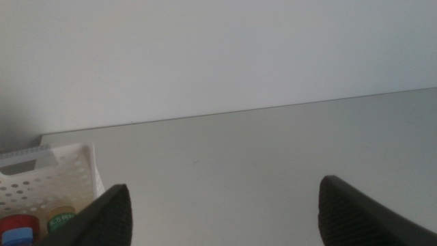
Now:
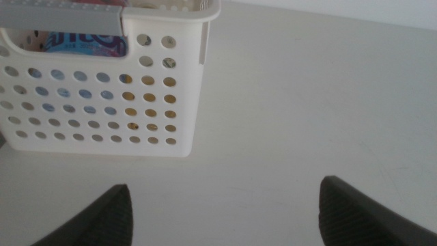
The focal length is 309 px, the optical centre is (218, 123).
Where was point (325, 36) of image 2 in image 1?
[222, 147]
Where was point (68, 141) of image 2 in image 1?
out of view
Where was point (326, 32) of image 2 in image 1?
[222, 140]
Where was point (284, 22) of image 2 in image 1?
[186, 138]
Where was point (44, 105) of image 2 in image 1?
out of view
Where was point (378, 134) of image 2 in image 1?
out of view
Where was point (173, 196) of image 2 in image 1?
out of view
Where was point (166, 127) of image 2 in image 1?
out of view
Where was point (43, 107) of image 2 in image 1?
out of view
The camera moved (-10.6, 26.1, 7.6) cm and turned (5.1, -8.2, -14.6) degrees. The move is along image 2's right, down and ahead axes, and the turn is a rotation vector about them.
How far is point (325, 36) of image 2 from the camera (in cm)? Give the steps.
Match in image 1: (222, 147)
Lens distortion: small
With the camera's turn undone = (222, 147) rotated by (-5.1, 8.2, 14.6) degrees = (257, 181)
Parallax in y = 181 - 36 = 145 px
Pixels from centre = 181 - 123 = 58 px
Depth = (focal length × move down - pixels from centre × move ahead) / parallax = (309 × 26.1 - 58 × 7.6) / 145 = (8064.9 - 440.8) / 145 = 7624.1 / 145 = 52.6 cm
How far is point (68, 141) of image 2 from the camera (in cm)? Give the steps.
Match in image 1: out of view, so can't triangulate
Estimated depth ≈ 26.1 cm
